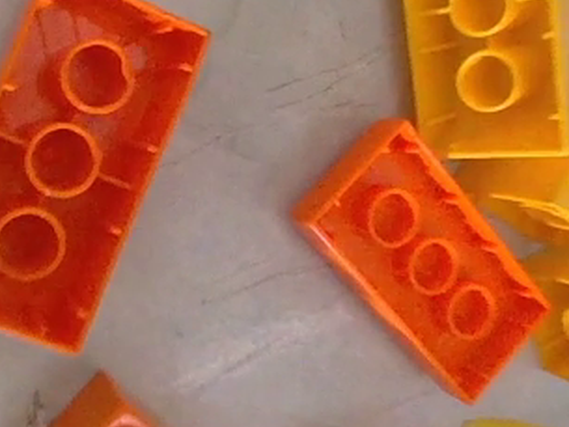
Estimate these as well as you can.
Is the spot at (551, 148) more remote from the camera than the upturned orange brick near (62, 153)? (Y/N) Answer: Y
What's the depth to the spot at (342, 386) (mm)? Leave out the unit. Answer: 183
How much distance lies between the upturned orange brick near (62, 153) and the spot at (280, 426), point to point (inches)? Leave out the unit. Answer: 3.4
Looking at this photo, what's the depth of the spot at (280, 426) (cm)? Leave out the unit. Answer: 17.6
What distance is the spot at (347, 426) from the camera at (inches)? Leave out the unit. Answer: 7.3
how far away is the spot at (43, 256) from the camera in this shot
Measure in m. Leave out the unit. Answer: 0.126
